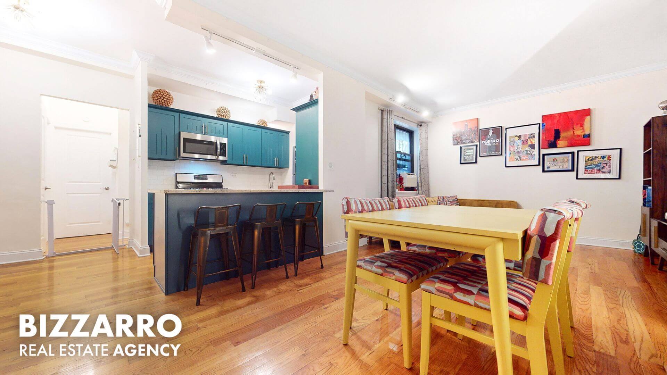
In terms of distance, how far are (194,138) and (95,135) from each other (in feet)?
8.72

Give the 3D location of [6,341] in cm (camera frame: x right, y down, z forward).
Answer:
(-203, 95, 155)

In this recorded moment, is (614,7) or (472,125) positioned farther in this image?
(472,125)

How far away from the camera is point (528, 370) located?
133 centimetres

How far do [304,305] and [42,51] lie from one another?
4.64 m

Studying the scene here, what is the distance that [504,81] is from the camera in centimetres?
440

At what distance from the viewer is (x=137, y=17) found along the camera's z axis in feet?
9.47

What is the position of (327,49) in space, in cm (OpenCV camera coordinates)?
(-9, -193, 349)

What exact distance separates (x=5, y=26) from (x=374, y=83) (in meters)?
4.93

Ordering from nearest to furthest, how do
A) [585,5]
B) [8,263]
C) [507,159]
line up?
[585,5]
[8,263]
[507,159]

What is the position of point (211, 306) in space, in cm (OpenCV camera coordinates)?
(-100, 98, 205)

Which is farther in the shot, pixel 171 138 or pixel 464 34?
pixel 171 138

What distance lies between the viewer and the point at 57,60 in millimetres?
3428

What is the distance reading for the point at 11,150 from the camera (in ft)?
10.4

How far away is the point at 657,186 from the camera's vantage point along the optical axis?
3133 mm

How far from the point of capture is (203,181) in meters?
4.75

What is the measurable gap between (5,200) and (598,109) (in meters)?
8.73

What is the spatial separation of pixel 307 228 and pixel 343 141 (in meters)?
1.52

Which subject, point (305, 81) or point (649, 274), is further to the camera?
point (305, 81)

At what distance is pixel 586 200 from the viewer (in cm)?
435

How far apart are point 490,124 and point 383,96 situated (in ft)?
8.07

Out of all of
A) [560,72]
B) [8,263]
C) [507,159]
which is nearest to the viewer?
[8,263]

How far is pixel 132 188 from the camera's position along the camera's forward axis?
13.3 ft
